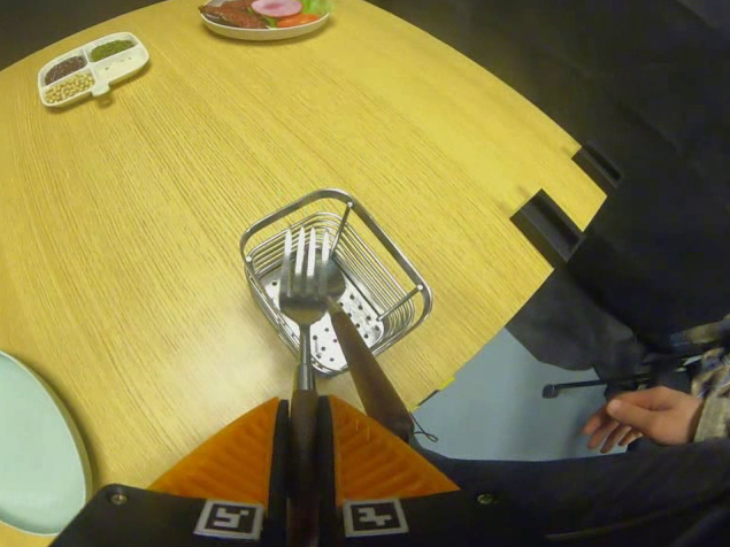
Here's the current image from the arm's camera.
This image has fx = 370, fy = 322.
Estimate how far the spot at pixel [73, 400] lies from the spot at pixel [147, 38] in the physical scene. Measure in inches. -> Roughly 23.0 inches.
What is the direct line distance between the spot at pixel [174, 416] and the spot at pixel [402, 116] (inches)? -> Roughly 16.3 inches.
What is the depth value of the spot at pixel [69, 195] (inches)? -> Roughly 10.7 inches.
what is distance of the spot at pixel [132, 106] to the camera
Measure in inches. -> Roughly 13.0 inches.
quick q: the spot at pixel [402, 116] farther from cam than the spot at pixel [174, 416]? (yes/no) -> Yes.
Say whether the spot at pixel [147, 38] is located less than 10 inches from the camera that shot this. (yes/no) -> No.
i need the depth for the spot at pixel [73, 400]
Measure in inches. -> Roughly 8.2 inches.
